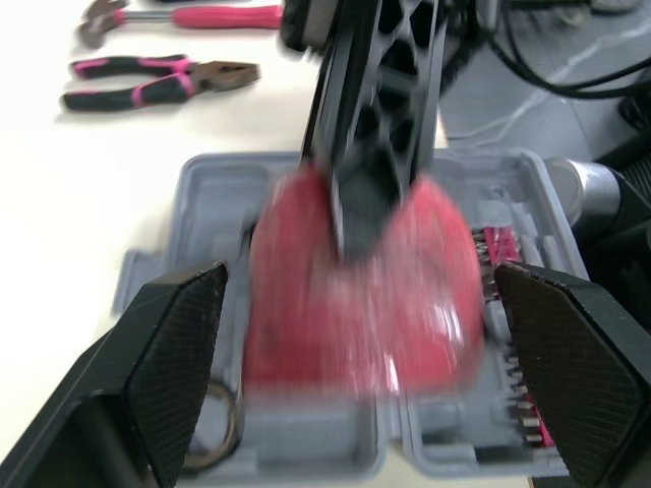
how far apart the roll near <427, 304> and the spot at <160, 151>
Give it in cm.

About 26.5 cm

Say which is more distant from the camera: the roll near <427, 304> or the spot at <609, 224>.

The spot at <609, 224>

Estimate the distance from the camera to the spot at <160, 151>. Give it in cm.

About 29.4 cm

